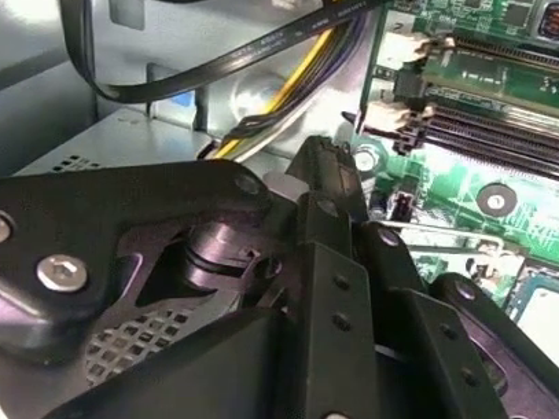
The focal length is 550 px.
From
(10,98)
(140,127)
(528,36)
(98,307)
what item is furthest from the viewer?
(140,127)

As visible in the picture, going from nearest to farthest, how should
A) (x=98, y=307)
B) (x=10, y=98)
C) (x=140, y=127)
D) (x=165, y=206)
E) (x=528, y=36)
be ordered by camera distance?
(x=98, y=307), (x=165, y=206), (x=528, y=36), (x=10, y=98), (x=140, y=127)

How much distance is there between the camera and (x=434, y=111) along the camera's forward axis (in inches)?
6.24

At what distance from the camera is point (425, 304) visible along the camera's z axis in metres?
0.098

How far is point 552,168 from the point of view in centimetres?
15.5

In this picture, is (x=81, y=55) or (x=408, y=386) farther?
(x=81, y=55)

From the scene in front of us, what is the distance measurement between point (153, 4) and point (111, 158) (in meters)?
0.057

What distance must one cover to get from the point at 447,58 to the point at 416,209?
0.063 metres

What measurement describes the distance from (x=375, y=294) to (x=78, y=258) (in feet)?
0.193

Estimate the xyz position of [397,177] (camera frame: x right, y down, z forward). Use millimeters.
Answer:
(39, -11, 180)

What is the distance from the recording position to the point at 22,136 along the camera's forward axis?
0.641 feet

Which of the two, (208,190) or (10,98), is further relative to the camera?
(10,98)

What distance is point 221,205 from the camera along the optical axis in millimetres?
105

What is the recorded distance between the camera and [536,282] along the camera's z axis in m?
0.176

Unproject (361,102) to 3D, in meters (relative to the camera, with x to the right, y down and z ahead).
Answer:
(0.026, -0.034, 0.173)

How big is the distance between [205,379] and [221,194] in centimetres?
4.3

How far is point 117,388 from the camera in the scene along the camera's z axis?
0.065 metres

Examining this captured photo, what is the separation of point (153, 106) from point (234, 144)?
1.99 inches

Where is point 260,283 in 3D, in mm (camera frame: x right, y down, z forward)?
(-4, 16, 114)

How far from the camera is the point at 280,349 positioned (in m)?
0.081

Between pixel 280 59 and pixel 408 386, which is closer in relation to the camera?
pixel 408 386

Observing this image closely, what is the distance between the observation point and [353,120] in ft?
0.604

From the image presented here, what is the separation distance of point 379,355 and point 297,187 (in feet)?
0.174
